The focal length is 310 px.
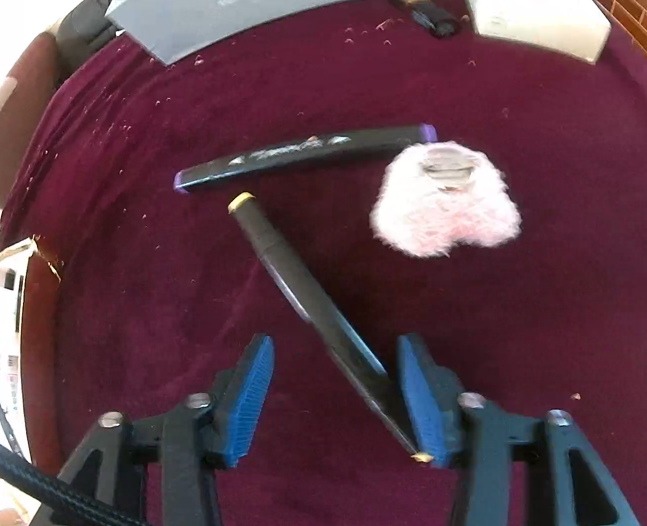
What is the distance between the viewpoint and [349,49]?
0.569 feet

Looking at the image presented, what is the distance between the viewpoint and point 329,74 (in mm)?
172

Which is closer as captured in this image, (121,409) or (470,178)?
(470,178)

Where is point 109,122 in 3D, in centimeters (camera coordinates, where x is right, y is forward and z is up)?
(-21.9, 23.3, 14.2)

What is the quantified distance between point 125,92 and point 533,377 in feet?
1.33

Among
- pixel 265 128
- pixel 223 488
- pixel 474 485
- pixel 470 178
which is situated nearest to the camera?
pixel 474 485

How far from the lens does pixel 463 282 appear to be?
0.419ft

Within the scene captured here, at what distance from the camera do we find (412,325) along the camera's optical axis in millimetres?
128

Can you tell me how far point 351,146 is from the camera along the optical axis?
13.5 cm

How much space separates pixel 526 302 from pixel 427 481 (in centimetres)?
9.4

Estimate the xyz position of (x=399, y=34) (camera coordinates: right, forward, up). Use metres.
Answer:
(0.052, 0.167, 0.160)

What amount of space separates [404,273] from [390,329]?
0.084 feet

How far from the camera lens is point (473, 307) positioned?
0.408 feet

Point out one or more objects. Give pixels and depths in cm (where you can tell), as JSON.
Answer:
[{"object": "yellow-capped black marker", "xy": [297, 281], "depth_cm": 12.4}, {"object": "purple-capped marker", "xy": [303, 151], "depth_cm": 14.0}, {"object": "white box", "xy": [538, 11]}, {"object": "dark pen", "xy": [423, 8], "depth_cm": 15.5}]

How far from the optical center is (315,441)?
0.422 ft

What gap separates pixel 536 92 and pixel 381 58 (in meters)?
0.10

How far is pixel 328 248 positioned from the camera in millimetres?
145

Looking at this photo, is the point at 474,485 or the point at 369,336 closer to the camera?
the point at 474,485
